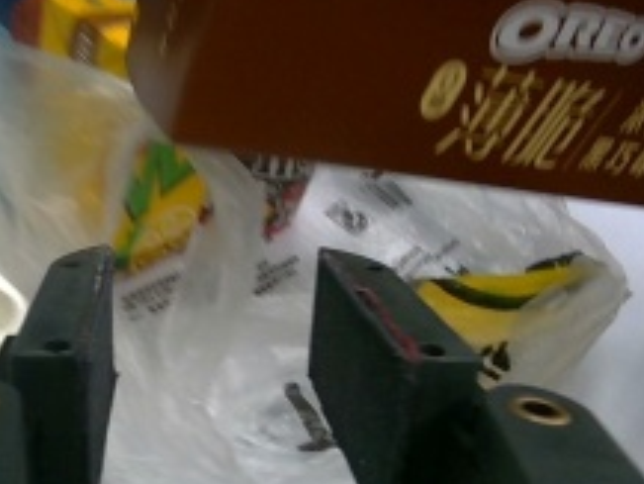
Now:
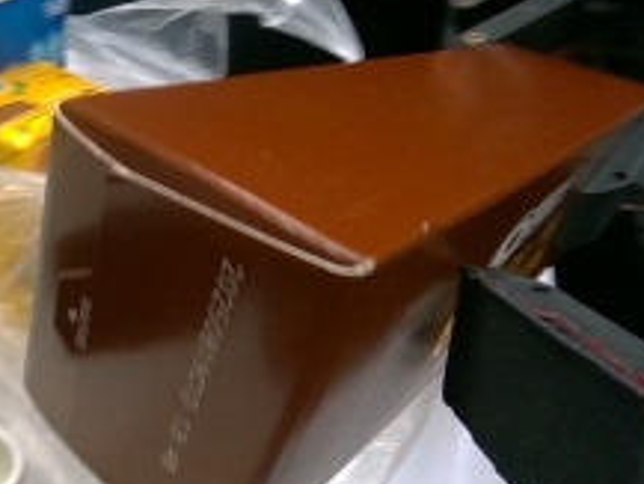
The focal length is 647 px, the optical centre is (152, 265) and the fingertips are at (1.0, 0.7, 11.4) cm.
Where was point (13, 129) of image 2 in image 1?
[125, 33]
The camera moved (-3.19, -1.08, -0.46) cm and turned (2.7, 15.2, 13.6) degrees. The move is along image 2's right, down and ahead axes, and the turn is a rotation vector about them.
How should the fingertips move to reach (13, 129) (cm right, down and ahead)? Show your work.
In image 1: (125, 33)
Lens distortion: small
Corrected for the turn = (125, 33) rotated by (-2.7, -15.2, -13.6) degrees = (-104, 88)
Shift in x = -104 − 13 = -117 px
Pixels from centre = -104 − 152 = -256 px
Depth = (focal length × move right − pixels from centre × move ahead) ÷ shift = (647 × (-3.19) − (-256) × (-0.46)) ÷ (-117) = (-2063.93 − 117.76) ÷ (-117) = -2181.69 ÷ (-117) = 18.6 cm
Right of the camera = (x − centre x) × depth ÷ focal length = (13 − 152) × 18.6 ÷ 647 = -4.0 cm
Down from the camera = (y − centre y) × depth ÷ focal length = (129 − 265) × 18.6 ÷ 647 = -3.9 cm
Offset = (right, down, depth) − fingertips = (-4.0, -3.9, 18.6) − (1.0, 0.7, 11.4) = (-5.0, -4.6, 7.2) cm
Between the fingers? no
